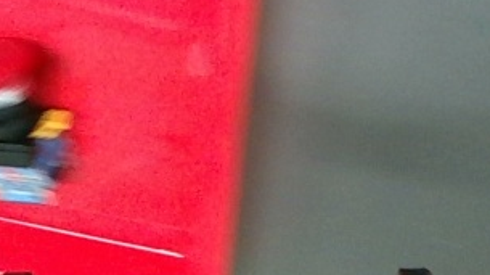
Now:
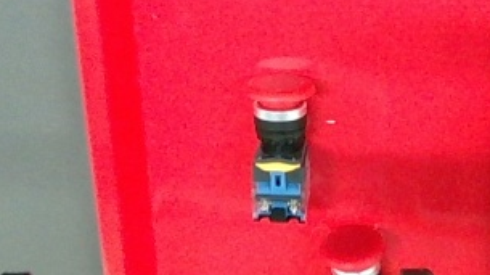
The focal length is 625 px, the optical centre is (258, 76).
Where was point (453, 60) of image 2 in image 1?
out of view
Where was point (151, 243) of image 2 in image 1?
out of view
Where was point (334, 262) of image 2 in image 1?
out of view
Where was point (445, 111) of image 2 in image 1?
out of view
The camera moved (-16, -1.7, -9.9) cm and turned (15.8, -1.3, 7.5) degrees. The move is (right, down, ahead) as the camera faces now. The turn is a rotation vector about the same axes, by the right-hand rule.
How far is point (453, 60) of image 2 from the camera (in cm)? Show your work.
In image 1: out of view, so can't triangulate
Depth by eye ~ 33.9 cm
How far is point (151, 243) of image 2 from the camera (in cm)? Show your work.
In image 1: out of view, so can't triangulate
Depth by eye ~ 39.9 cm
